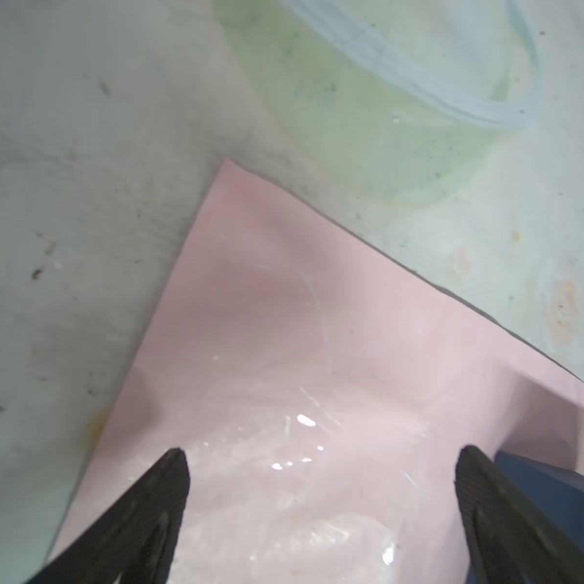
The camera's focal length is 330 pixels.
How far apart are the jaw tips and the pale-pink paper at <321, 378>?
0.050 m
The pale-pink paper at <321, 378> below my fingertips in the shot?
no
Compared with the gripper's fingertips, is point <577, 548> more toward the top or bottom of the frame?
bottom
